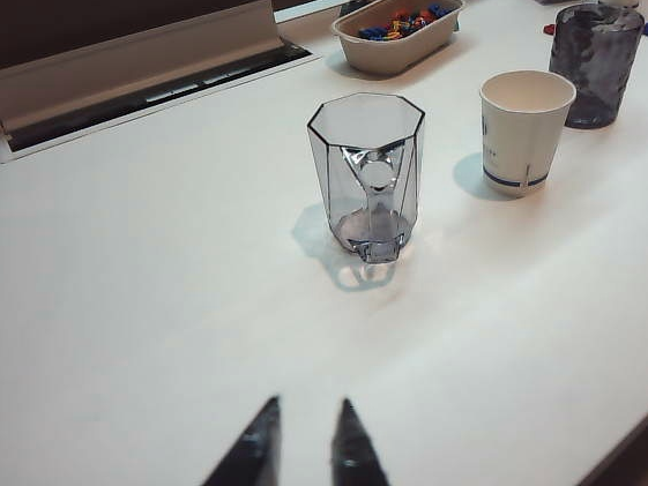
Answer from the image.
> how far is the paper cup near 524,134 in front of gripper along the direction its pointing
about 31.1 centimeters
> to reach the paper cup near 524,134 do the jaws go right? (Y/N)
Y
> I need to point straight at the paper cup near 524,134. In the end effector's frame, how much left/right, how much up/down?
13.1 centimeters to the right / 6.2 centimeters down
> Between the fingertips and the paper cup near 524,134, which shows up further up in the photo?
the paper cup near 524,134
